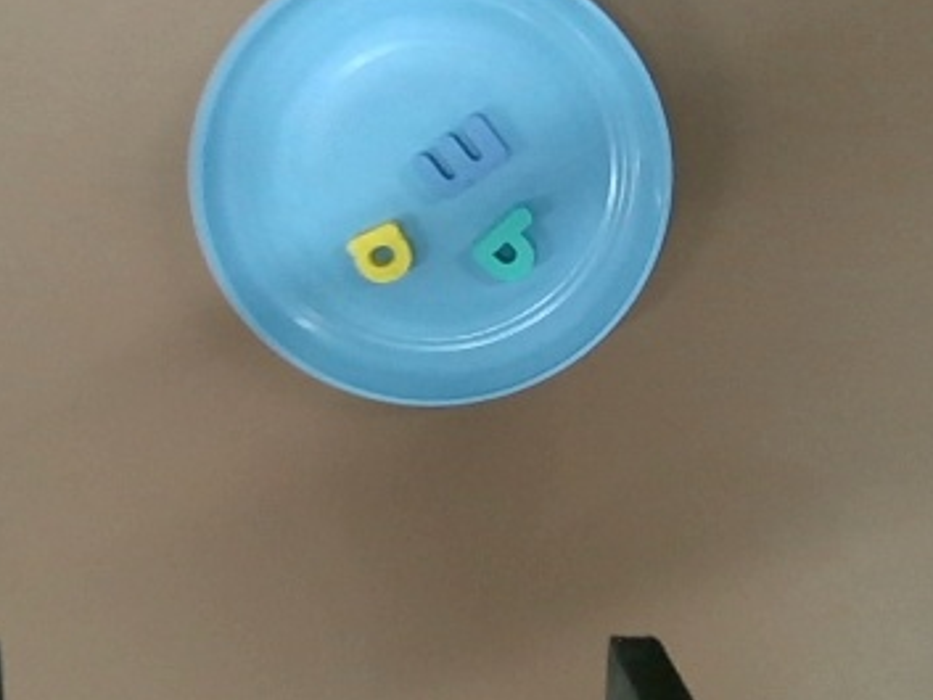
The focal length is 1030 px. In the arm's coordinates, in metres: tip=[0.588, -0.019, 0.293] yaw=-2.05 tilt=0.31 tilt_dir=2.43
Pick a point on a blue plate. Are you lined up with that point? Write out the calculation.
Blue plate: at (315, 104)
Spot straight below the gripper: (397, 153)
Gap right in the image ≈ -0.035 m
Gap up in the image ≈ 0.021 m
Image right, in the arm's axes = (cos(yaw), sin(yaw)) = (cos(-2.05), sin(-2.05)) = (-0.461, -0.887)
Image up, in the arm's axes = (-sin(yaw), cos(yaw)) = (0.887, -0.461)
Move = gap right * image right + gap up * image up = -0.035 * (-0.461, -0.887) + 0.021 * (0.887, -0.461) = (0.035, 0.021) m
Goal = tip + move = (0.588, -0.019) + (0.035, 0.021) = (0.623, 0.002) m
Length of the move = sqrt(0.035^2 + 0.021^2) = 0.041 m
Lined up (within 0.02 m)? 0.041 >= 0.02, so no
